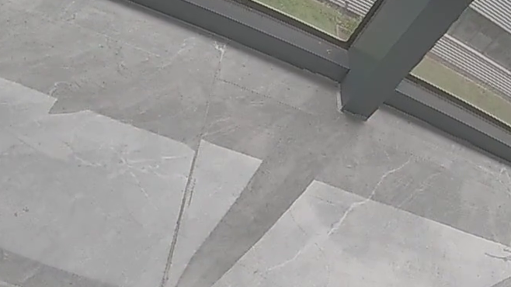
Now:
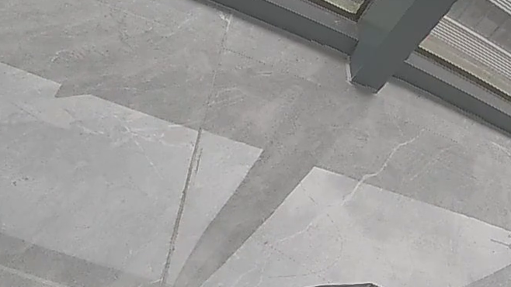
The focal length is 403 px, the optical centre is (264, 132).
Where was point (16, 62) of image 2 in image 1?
[16, 93]
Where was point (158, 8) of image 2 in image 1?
[153, 37]
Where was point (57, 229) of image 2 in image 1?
[57, 259]
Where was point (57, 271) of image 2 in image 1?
out of view
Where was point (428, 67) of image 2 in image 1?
[417, 93]
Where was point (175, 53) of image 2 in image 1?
[170, 83]
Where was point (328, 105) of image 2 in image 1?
[318, 134]
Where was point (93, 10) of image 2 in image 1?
[90, 40]
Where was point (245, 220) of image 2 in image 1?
[236, 250]
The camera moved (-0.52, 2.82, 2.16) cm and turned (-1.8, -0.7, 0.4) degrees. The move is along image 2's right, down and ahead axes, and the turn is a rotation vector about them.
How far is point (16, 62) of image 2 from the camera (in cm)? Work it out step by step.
Match in image 1: (16, 93)
Lens distortion: too large to triangulate
Depth by eye ≈ 50.2 cm
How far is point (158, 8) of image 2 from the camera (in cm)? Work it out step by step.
Match in image 1: (153, 37)
Lens distortion: too large to triangulate
Depth by eye ≈ 69.0 cm
